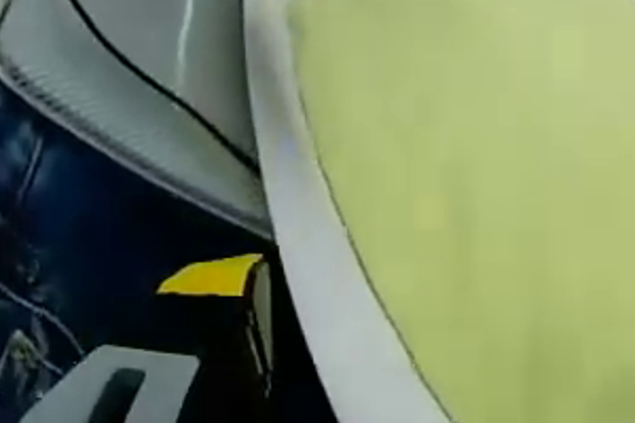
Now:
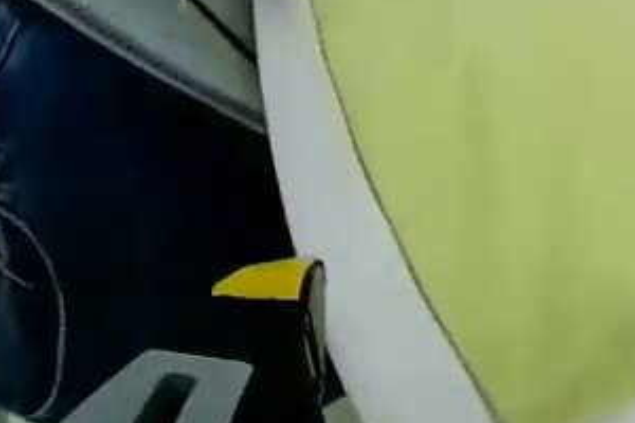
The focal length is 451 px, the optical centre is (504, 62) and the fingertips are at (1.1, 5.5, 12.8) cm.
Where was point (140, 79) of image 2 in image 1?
[155, 194]
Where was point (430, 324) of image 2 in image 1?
[433, 408]
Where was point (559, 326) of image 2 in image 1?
[547, 400]
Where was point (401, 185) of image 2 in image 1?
[399, 285]
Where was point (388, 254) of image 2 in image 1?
[392, 349]
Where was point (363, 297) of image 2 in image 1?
[372, 386]
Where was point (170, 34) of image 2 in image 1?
[178, 151]
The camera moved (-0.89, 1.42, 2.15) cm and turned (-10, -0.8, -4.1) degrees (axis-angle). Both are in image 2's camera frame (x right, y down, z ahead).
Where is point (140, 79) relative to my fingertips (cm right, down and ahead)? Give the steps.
Same point in image 1: (155, 194)
Lens distortion: too large to triangulate
Estimated depth ≈ 15.3 cm
Right of the camera ≈ -16.3 cm
Down from the camera ≈ 0.8 cm
From the fingertips = (right, down, depth) − fingertips = (-16.3, 0.8, 15.3) − (1.1, 5.5, 12.8) = (-17.4, -4.7, 2.5) cm
Is that point where the fingertips would close? no
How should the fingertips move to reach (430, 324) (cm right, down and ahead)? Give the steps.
Same point in image 1: (433, 408)
Lens distortion: too large to triangulate
Estimated depth ≈ 13.6 cm
Right of the camera ≈ -2.6 cm
Down from the camera ≈ 9.1 cm
From the fingertips = (right, down, depth) − fingertips = (-2.6, 9.1, 13.6) − (1.1, 5.5, 12.8) = (-3.7, 3.6, 0.8) cm
Is that point where the fingertips would close? no
